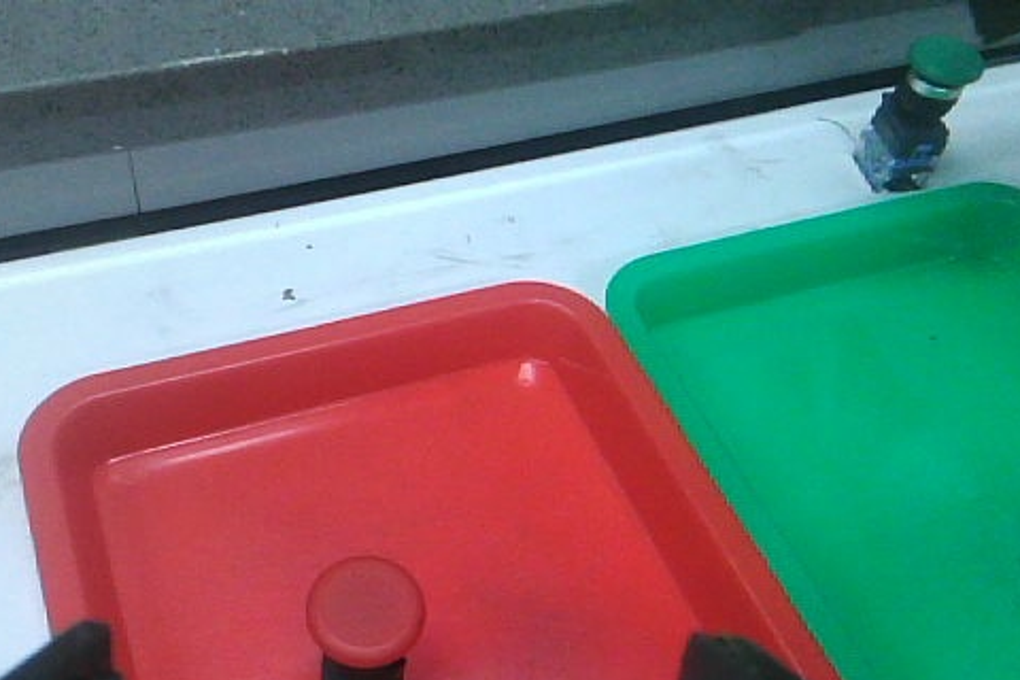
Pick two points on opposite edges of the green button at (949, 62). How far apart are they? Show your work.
Physical size ~ 3.7 cm
Edge pixels: (909, 54), (982, 69)
Apparent size = sqrt((982 - 909)**2 + (69 - 54)**2) = 75 px
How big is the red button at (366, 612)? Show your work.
Physical size ~ 3.7 cm
Edge pixels: (307, 612), (423, 612)
Apparent size = 423 - 307 = 116 px
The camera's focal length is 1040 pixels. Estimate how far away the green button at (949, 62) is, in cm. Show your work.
Depth = focal length * physical size / apparent size = 1040 * 3.7 / 75 = 51.3 cm
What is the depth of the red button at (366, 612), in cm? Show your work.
Depth = focal length * physical size / apparent size = 1040 * 3.7 / 116 = 33.2 cm
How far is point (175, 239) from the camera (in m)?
0.535
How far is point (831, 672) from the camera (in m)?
0.378
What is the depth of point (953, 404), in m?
0.496
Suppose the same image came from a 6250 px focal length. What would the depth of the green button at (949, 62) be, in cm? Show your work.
Depth = focal length * physical size / apparent size = 6250 * 3.7 / 75 = 308.3 cm
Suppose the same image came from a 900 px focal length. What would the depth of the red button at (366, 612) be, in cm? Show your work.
Depth = focal length * physical size / apparent size = 900 * 3.7 / 116 = 28.7 cm
